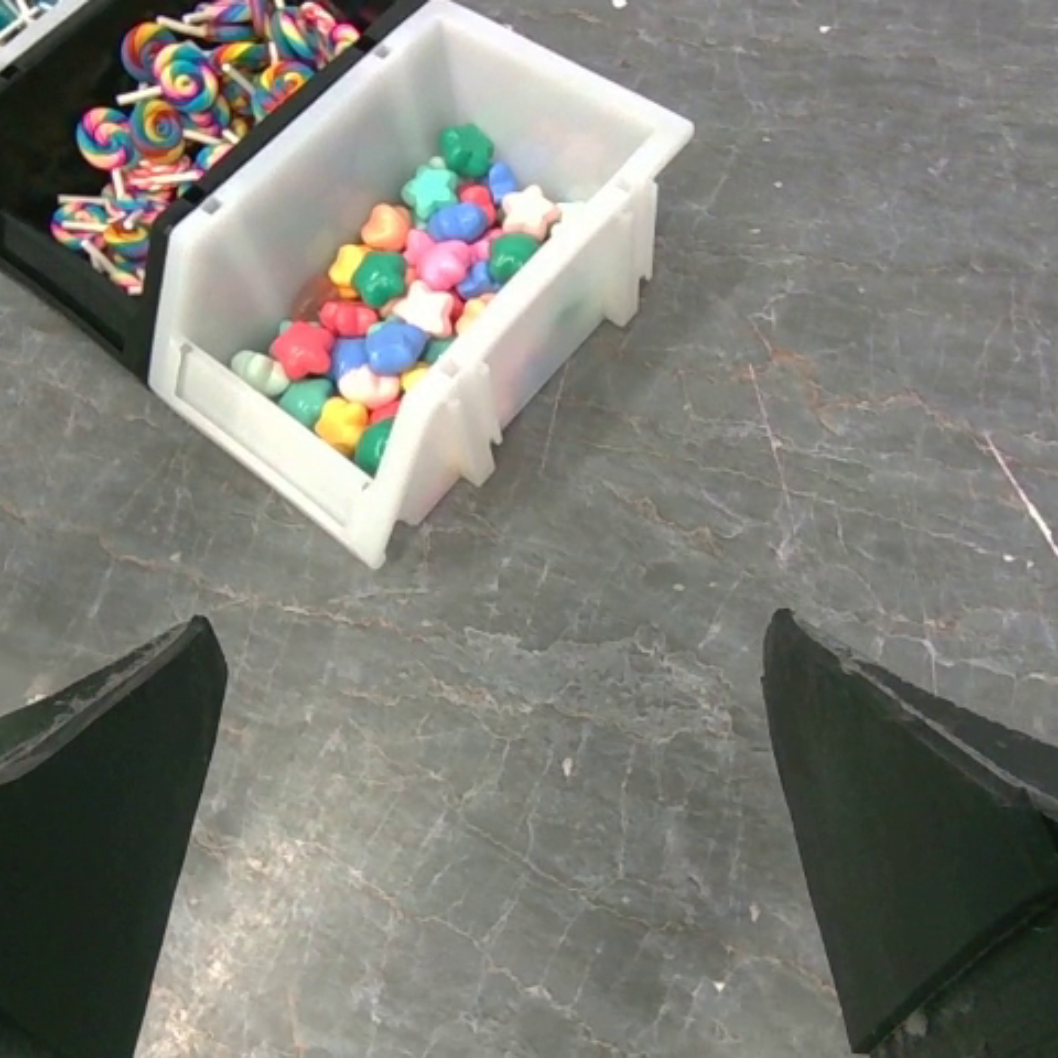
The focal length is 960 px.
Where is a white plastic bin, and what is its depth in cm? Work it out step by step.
Pixel: (585, 142)
Edges: (237, 457), (585, 70)
Size in the image = √((585 - 237)² + (457 - 70)²) = 520 px
Actual size ≈ 18.7 cm
Distance from the camera = focal length · actual size / size in the image = 960 · 18.7 / 520 = 34.5 cm
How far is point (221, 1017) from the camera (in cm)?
29.8
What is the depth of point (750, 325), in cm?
38.0
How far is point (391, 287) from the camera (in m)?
0.372
